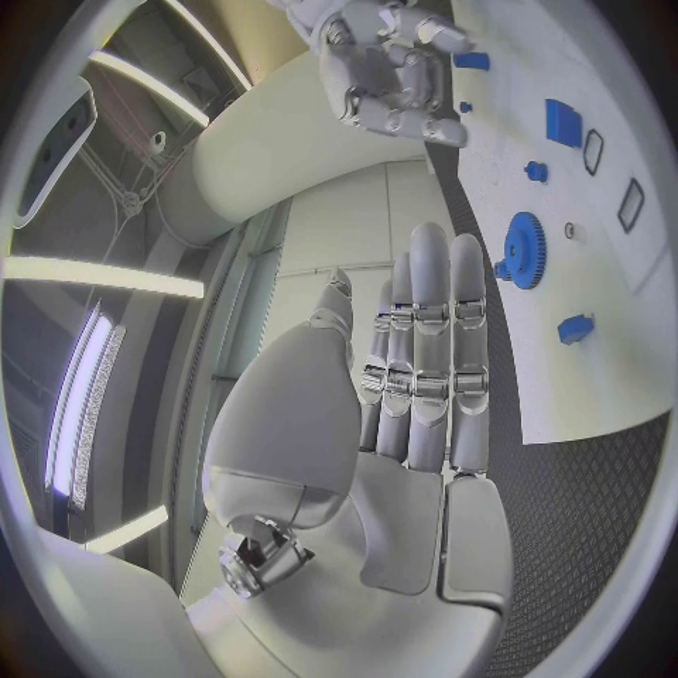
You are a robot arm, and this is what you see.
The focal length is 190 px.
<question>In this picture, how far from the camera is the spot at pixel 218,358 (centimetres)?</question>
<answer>178.4</answer>
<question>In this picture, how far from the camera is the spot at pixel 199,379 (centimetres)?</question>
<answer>155.7</answer>
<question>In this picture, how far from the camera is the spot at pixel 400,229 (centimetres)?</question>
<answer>110.9</answer>
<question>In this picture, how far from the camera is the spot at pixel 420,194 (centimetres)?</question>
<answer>113.0</answer>
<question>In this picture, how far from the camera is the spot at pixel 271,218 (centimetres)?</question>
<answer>211.6</answer>
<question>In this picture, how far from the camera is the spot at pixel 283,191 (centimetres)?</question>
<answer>131.9</answer>
